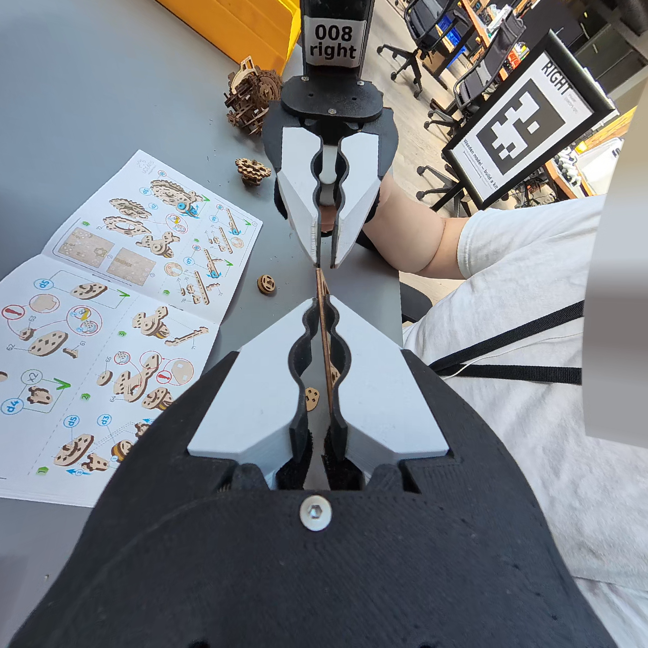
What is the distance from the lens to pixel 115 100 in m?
0.29

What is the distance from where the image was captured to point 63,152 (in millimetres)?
244

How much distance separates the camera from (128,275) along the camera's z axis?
0.23 meters

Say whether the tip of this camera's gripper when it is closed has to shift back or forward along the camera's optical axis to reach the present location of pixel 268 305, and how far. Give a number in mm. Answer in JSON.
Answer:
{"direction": "forward", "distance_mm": 153}

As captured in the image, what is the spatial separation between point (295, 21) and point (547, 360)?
0.67m

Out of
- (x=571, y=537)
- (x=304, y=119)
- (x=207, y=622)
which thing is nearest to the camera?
(x=207, y=622)

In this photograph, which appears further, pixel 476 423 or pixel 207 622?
pixel 476 423

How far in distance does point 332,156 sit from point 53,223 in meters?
0.23

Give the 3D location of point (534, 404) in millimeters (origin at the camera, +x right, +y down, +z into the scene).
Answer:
(213, 82, 275)

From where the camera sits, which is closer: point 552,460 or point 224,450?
point 224,450

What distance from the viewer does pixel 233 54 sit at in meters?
0.42

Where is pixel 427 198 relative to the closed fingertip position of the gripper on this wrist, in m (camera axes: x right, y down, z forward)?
(0.920, -1.094, 2.257)

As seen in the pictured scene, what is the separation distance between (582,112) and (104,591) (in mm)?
989

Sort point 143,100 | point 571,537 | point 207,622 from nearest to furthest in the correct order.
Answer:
point 207,622
point 571,537
point 143,100

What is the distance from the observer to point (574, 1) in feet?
14.10

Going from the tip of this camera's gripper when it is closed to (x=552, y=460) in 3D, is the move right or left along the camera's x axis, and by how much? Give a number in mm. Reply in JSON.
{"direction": "right", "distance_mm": 209}

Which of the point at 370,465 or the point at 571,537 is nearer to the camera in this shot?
the point at 370,465

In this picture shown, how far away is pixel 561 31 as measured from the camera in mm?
4012

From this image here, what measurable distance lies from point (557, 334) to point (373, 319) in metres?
0.20

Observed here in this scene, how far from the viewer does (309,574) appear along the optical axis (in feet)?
0.14

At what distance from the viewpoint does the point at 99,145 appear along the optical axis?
0.865ft

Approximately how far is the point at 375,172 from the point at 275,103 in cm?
9.2

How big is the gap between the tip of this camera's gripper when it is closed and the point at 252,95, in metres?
0.38

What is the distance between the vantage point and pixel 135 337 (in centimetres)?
21.4

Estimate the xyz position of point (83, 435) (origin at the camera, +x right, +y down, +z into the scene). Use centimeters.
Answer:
(-16.3, 7.6, 18.4)

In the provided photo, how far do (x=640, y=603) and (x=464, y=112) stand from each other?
3.87 m

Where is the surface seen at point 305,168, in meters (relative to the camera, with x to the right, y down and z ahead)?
(-0.011, -0.094, 0.166)
